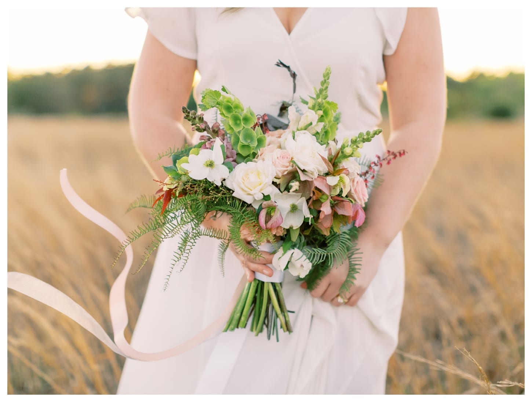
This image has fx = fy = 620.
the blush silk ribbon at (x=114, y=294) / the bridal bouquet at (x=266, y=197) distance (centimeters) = 34.5
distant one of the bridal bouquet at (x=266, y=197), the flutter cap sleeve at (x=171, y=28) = flutter cap sleeve
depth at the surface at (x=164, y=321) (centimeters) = 113.0
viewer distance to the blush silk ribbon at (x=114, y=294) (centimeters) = 106.1
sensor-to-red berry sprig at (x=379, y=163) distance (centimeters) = 97.3
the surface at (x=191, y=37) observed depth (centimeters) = 107.4
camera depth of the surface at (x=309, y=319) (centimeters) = 105.1
